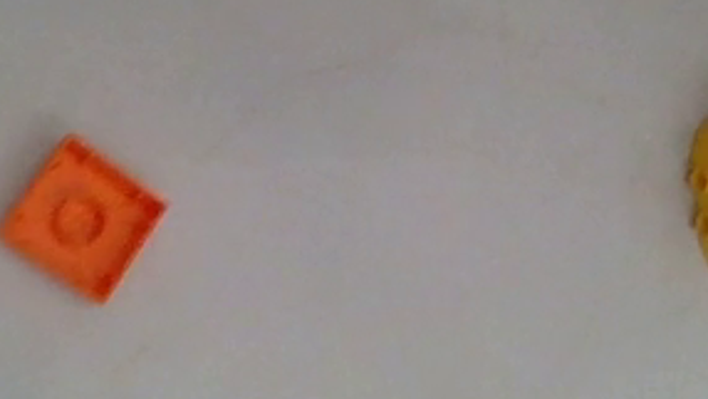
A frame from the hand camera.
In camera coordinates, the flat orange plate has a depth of 9.8 inches.
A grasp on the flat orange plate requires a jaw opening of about 1.3 inches.
